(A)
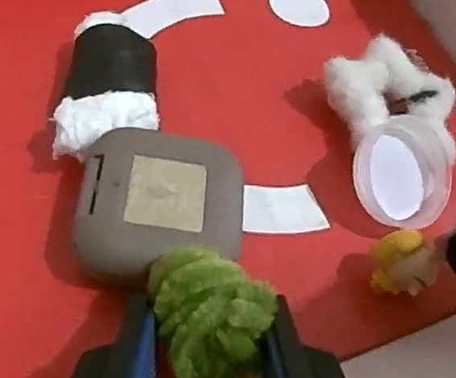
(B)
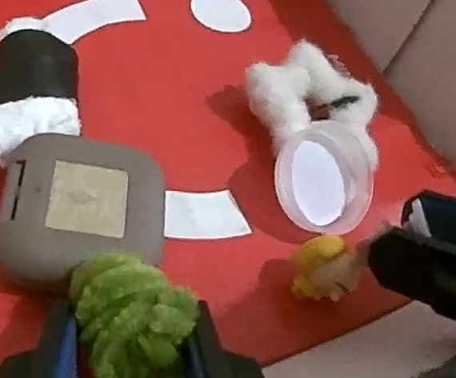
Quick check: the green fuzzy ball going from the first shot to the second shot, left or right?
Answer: left
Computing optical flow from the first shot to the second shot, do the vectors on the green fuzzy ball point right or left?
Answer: left
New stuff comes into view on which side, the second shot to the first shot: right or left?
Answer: left
